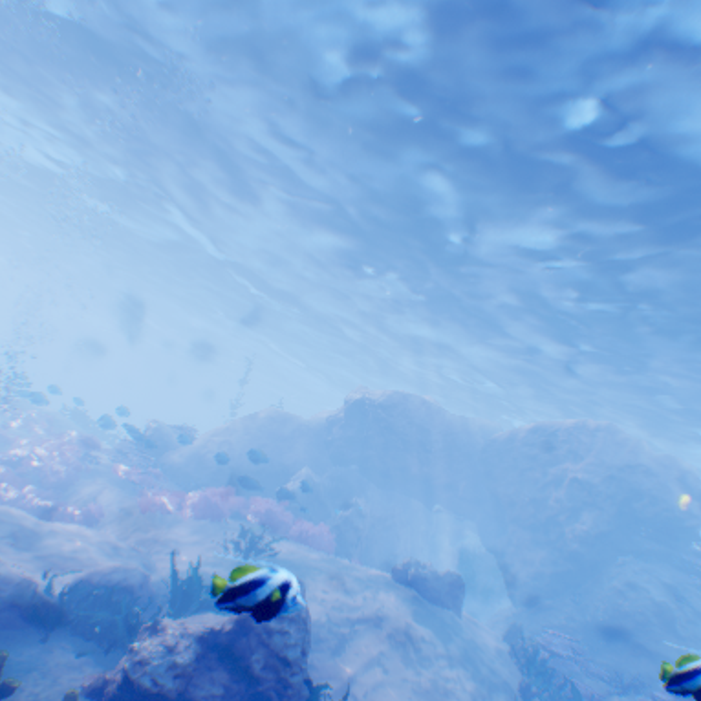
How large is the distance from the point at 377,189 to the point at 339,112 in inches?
123

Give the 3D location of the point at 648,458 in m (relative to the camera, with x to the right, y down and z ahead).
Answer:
(10.55, 3.90, 20.22)

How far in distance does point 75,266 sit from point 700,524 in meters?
44.3

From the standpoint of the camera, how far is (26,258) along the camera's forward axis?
169 ft

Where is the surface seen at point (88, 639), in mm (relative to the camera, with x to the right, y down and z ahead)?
(-4169, 4643, 9003)

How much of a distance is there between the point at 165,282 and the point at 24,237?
1245 cm

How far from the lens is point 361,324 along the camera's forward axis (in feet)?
103

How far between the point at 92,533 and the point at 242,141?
1241 centimetres

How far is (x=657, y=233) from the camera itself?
587 inches

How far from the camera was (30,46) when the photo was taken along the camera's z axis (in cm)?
1900

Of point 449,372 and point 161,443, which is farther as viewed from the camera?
point 449,372

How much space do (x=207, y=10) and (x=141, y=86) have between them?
203 inches

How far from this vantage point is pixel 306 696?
779 centimetres

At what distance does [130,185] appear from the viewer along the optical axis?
86.1 ft

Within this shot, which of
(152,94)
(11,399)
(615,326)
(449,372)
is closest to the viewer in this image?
(152,94)

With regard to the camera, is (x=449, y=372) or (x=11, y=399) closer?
(x=11, y=399)

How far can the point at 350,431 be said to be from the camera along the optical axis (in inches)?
945

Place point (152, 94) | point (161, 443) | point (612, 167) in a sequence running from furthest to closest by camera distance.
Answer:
1. point (161, 443)
2. point (152, 94)
3. point (612, 167)

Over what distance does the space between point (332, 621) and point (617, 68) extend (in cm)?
1217

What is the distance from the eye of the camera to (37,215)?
3676 centimetres

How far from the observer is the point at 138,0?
1501 centimetres

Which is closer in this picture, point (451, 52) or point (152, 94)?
point (451, 52)

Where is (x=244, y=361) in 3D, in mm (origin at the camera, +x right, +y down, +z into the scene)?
(-10137, 1365, 56481)
